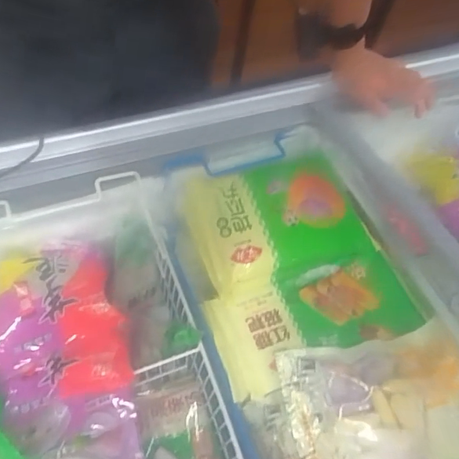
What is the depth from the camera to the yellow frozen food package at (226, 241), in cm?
60.1
